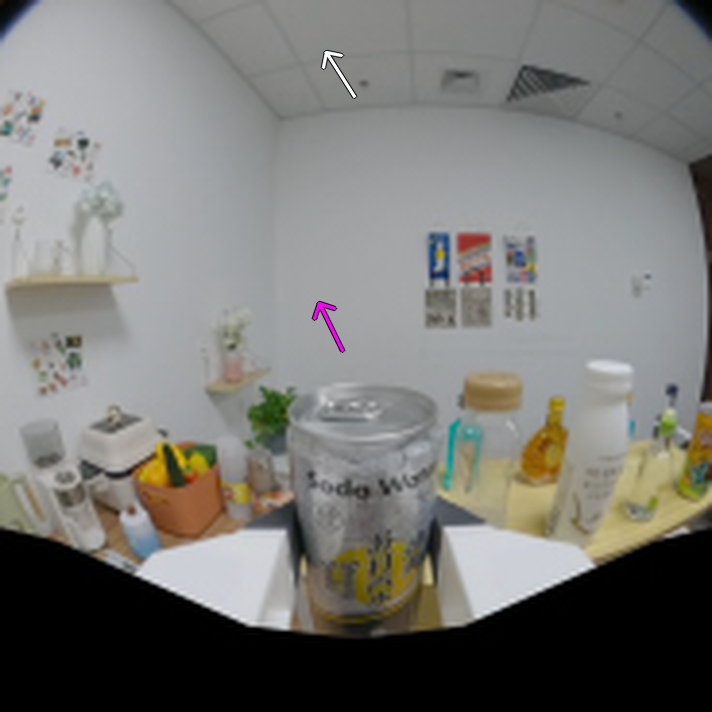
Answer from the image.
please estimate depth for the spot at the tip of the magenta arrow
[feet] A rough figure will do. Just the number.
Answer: 7
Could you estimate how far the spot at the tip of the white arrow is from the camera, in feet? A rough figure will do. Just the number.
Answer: 4
